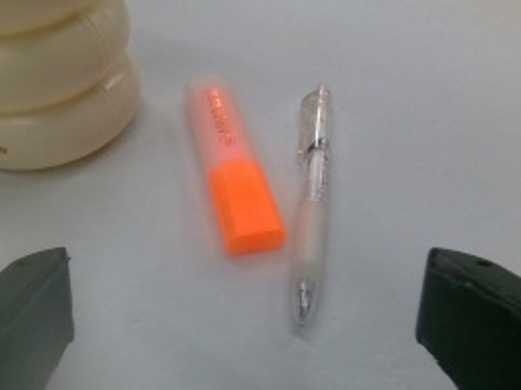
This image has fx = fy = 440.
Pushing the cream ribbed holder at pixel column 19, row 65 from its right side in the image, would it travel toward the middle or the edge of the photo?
the edge
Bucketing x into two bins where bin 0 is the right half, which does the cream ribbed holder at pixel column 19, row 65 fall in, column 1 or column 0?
column 1
